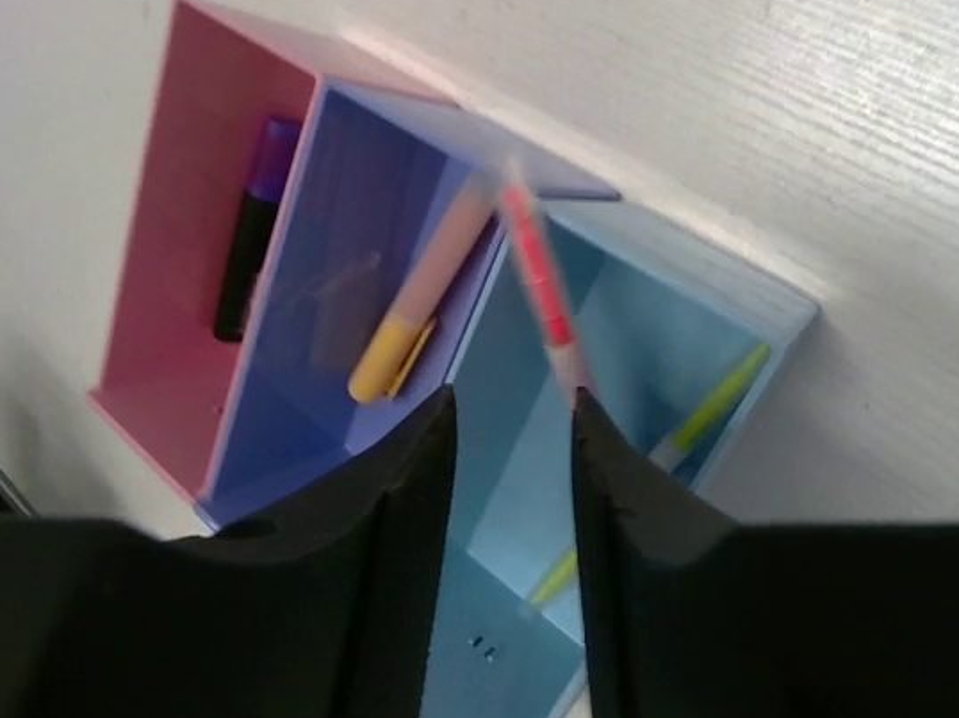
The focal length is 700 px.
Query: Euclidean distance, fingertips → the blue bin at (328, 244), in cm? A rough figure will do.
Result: Approx. 12 centimetres.
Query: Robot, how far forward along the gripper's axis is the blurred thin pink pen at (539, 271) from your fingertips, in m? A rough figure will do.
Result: Approx. 0.03 metres.
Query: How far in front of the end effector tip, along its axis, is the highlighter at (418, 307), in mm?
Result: Approx. 88 millimetres.
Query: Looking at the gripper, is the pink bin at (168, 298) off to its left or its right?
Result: Left.
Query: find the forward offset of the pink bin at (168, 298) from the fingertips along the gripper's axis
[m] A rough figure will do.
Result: Approx. 0.11 metres.
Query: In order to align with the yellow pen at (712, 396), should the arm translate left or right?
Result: Right.
